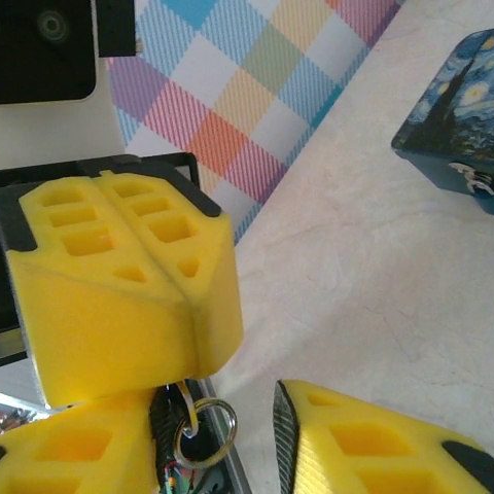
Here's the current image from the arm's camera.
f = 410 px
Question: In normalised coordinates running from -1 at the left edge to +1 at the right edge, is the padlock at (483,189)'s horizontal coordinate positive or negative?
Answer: Positive.

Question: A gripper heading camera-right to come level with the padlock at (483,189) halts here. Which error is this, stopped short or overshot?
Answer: Stopped short.

